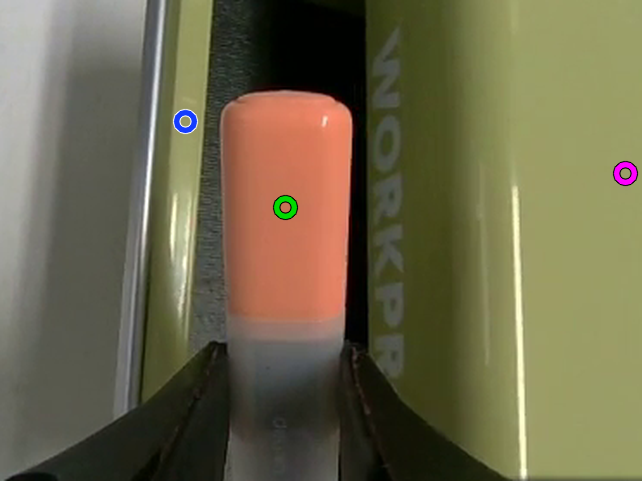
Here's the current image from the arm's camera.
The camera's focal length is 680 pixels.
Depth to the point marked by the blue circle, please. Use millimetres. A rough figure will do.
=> I'd estimate 206mm.
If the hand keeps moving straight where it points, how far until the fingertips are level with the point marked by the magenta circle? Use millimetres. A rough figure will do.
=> Roughly 66mm ahead of the tips.
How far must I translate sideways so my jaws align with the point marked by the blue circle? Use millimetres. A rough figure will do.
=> That's 34mm left.
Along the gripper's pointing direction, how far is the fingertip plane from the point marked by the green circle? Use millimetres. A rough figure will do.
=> The point marked by the green circle is 6mm ahead.
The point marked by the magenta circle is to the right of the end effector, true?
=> yes
